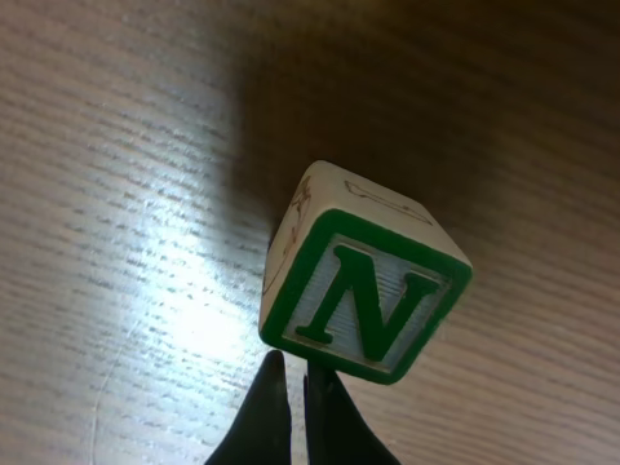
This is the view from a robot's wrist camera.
The photo places the surface at (140, 359) at a depth of 11.5 centimeters.
Judging by eye, the surface at (94, 72) is 8.5 centimeters from the camera.
Relative to the camera, the surface at (519, 189) sits at a depth of 10.0 centimeters.
The z-distance from the camera to the surface at (180, 39) is 8.4 centimeters.
